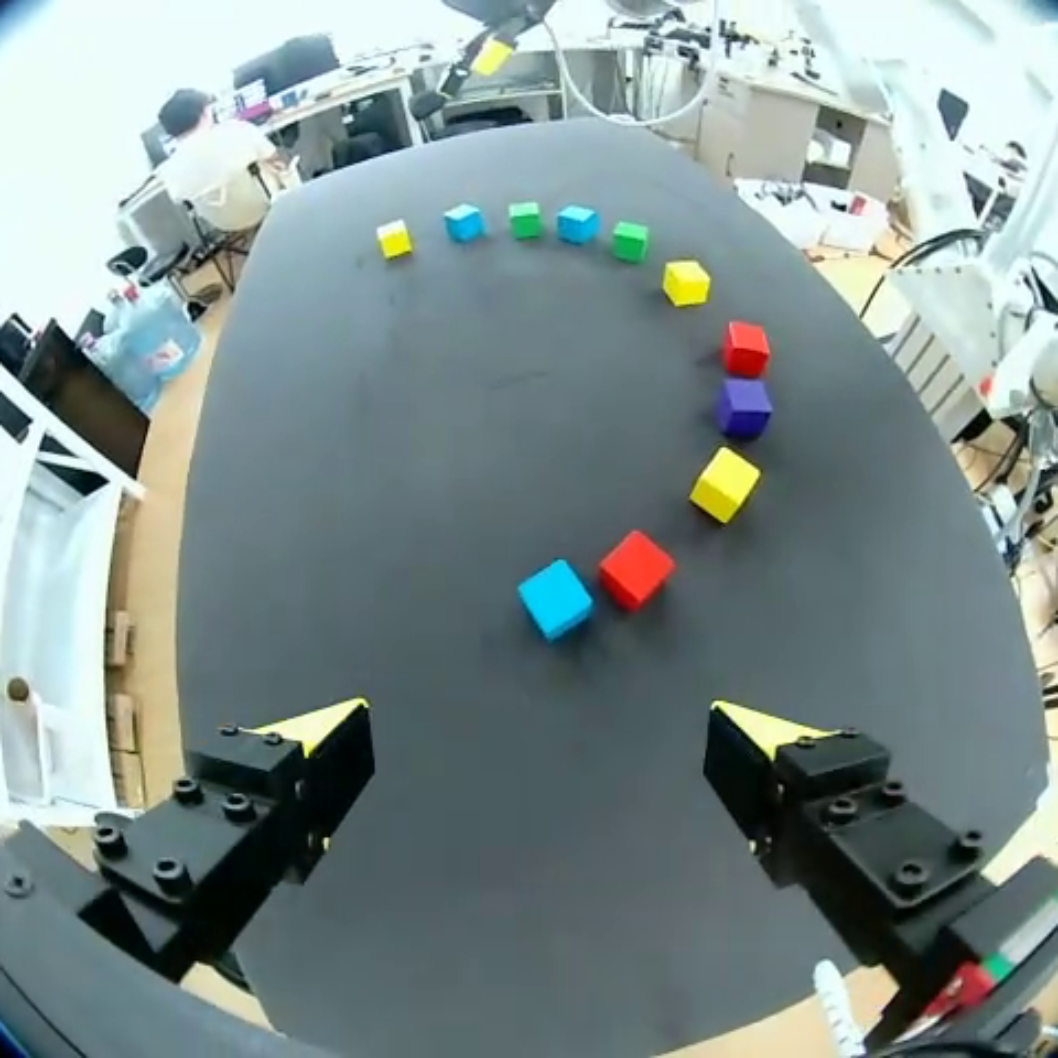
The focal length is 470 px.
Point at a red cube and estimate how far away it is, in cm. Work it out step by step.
Position in the image: (635, 567)
Edges: (613, 549), (655, 592)
Size in the image = sqrt((655 - 613)^2 + (592 - 549)^2) = 60 px
Actual size ≈ 3.3 cm
Distance = focal length * actual size / size in the image = 470 * 3.3 / 60 = 25.9 cm
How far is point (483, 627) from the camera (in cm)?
27.1
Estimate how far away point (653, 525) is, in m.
0.289
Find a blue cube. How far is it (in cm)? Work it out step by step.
Position in the image: (556, 600)
Edges: (538, 572), (575, 627)
Size in the image = sqrt((575 - 538)^2 + (627 - 572)^2) = 66 px
Actual size ≈ 3.6 cm
Distance = focal length * actual size / size in the image = 470 * 3.6 / 66 = 25.6 cm
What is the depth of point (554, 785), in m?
0.232
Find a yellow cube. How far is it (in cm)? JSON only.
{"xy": [728, 479], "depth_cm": 26.5}
